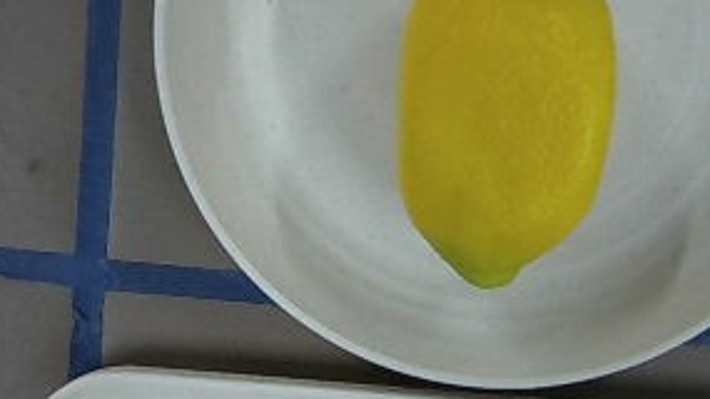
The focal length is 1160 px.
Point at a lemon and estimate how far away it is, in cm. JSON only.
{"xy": [509, 61], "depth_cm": 28.2}
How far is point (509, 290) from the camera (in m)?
0.351
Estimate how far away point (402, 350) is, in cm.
33.8
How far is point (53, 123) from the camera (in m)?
0.346
